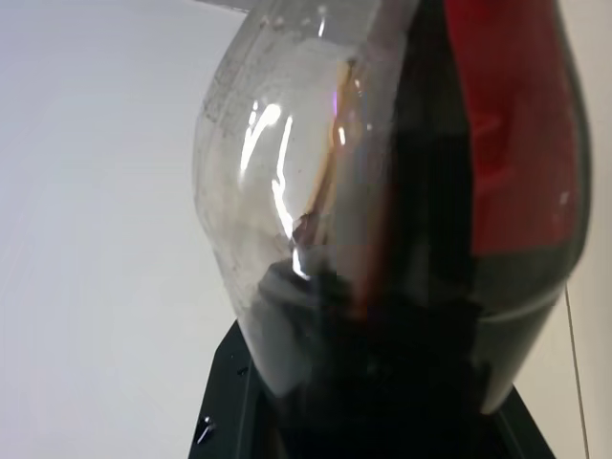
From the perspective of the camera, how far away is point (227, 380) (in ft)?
0.229

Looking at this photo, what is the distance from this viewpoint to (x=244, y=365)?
0.233ft

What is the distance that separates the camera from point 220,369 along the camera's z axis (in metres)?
0.073

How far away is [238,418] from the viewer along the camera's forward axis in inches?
2.51

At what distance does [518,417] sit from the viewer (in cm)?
6.9
